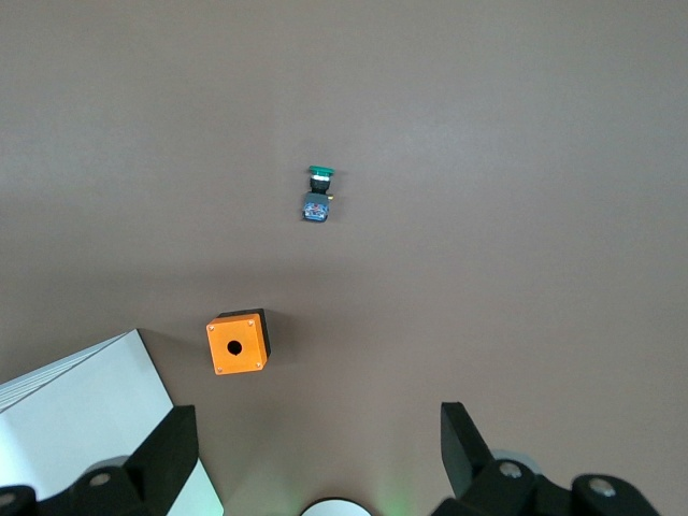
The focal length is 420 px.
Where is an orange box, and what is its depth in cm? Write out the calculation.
Pixel: (238, 333)
Edge pixels: (210, 347), (266, 337)
Size in pixels = √((266 − 210)² + (347 − 337)²) = 57 px
True size ≈ 8.2 cm
Depth = focal length × true size ÷ size in pixels = 420 × 8.2 ÷ 57 = 60.4 cm
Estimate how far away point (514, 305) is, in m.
0.649
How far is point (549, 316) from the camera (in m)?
0.650
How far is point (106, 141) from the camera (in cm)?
62.6
